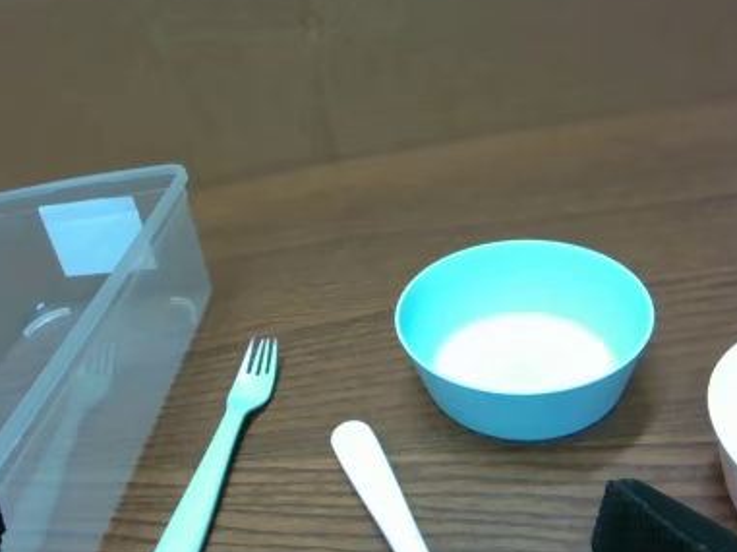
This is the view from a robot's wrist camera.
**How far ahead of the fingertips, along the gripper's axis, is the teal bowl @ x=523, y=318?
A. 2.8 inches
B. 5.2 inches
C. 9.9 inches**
C

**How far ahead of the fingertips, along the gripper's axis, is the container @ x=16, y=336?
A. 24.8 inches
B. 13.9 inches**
B

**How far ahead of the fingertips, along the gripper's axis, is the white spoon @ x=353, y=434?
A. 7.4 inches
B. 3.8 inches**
A

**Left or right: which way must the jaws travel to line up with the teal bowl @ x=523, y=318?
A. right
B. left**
A

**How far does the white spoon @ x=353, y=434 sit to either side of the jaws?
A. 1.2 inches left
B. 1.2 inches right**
B

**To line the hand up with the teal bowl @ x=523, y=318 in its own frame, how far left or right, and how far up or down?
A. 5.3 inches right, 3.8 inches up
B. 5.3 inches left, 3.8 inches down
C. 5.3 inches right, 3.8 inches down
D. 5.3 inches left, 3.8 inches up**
C

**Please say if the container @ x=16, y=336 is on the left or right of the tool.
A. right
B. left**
B

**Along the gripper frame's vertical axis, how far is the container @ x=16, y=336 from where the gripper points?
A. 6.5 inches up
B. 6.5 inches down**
B

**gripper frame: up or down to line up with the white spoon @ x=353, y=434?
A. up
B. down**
B

